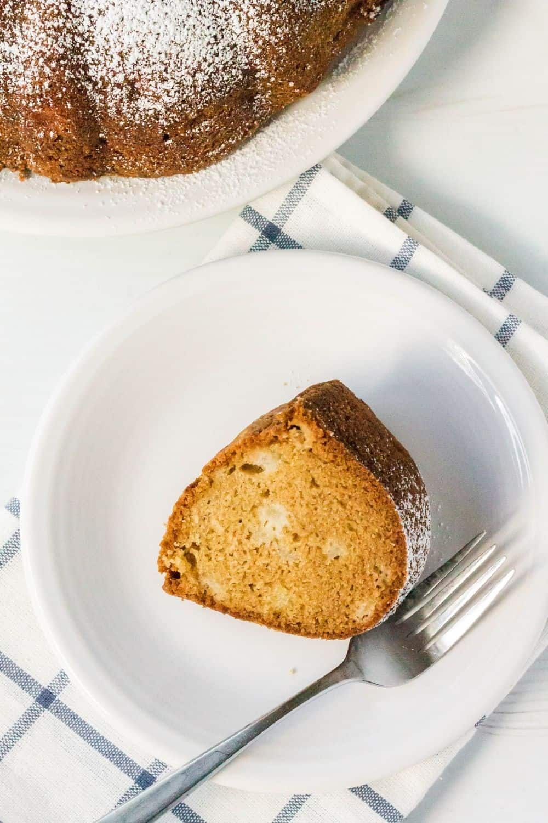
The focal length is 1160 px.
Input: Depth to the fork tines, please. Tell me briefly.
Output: 39.4 cm, roughly.
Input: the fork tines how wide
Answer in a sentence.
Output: It's about 2.2 cm across.
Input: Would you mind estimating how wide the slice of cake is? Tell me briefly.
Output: Something like 7.8 cm.
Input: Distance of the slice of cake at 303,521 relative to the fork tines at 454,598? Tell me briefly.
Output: Just about 5.8 cm.
